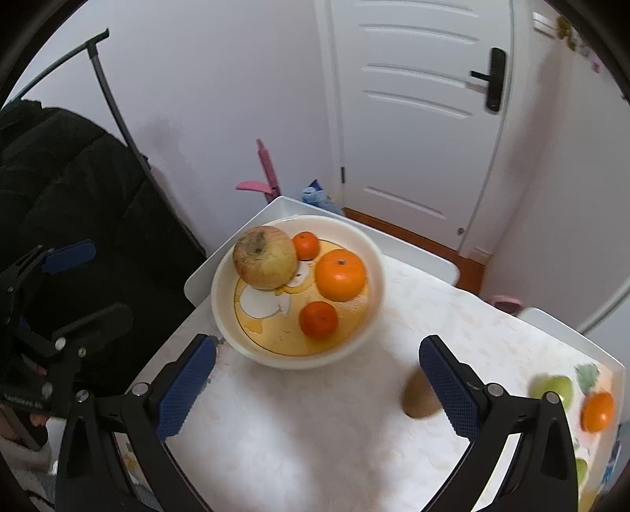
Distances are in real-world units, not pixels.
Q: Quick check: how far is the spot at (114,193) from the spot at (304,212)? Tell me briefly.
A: About 39.7 cm apart.
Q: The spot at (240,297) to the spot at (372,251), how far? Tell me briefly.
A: Estimated: 16.3 cm.
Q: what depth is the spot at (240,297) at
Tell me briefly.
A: About 27.7 cm from the camera.
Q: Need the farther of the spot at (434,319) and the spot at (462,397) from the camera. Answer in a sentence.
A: The spot at (434,319) is more distant.
